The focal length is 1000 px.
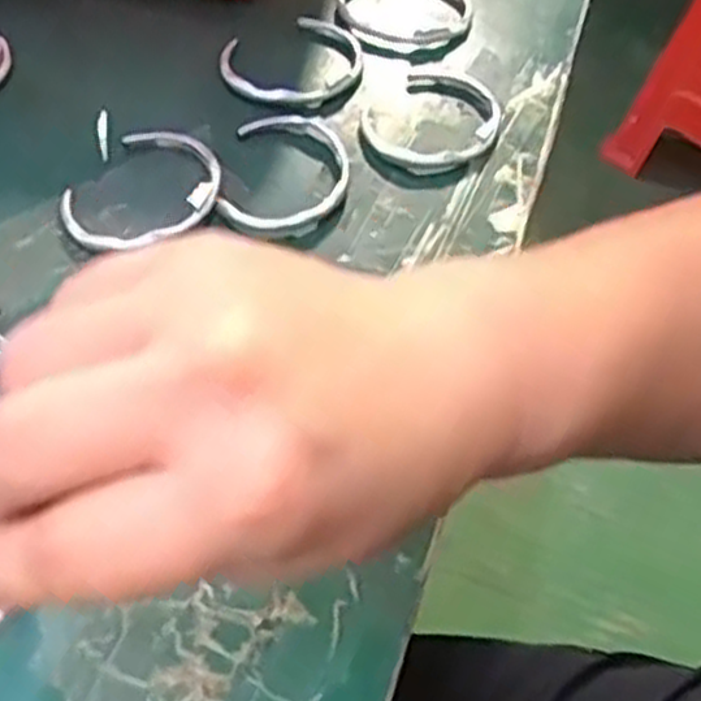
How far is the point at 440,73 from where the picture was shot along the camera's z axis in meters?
0.458

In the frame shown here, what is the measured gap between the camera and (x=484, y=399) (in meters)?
0.223

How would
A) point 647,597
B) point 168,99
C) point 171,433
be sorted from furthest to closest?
point 647,597
point 168,99
point 171,433

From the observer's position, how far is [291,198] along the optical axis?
0.405 metres

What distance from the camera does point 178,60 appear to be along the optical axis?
0.444 m

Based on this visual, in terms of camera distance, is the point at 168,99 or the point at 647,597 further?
the point at 647,597

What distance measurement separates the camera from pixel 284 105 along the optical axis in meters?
0.431

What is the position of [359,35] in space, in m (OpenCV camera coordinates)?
(0.004, -0.150, 0.469)

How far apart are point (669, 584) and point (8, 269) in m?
0.890

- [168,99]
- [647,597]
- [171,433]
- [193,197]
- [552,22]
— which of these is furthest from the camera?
[647,597]

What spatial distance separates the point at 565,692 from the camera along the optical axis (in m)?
0.417

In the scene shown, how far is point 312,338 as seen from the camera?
0.196m

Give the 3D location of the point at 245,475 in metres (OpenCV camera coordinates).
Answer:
(-0.019, 0.022, 0.179)

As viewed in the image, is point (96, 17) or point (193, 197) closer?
point (193, 197)

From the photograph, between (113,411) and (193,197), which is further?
(193,197)

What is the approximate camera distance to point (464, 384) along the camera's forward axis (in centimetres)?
21.9

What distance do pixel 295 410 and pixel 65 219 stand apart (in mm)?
232

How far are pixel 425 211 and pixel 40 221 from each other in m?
0.154

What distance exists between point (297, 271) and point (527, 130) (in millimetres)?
259

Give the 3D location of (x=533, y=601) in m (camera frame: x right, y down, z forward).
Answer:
(0.198, 0.271, 1.098)

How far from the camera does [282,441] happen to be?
0.595 feet

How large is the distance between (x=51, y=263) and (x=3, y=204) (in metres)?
0.039

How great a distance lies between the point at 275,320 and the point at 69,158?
0.246 meters
